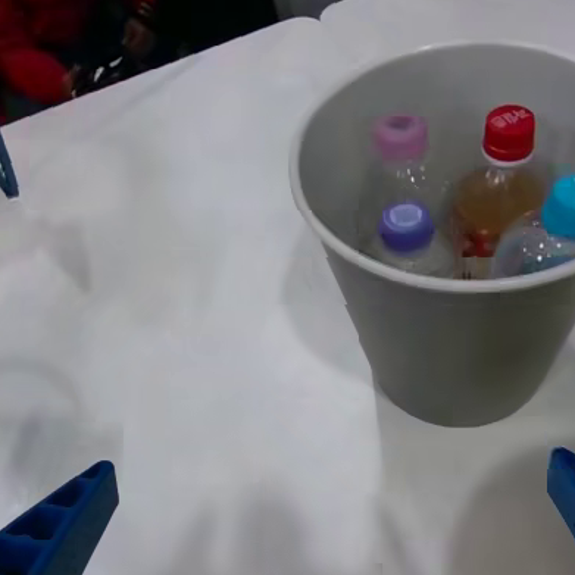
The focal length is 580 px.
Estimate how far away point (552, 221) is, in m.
0.315
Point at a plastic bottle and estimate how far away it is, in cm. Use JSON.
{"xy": [569, 221], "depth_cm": 30.6}
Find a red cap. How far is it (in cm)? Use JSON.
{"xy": [505, 133], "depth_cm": 34.9}
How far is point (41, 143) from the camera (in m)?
0.784
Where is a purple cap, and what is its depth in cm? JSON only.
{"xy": [402, 227], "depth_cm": 33.1}
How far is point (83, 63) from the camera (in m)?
1.723
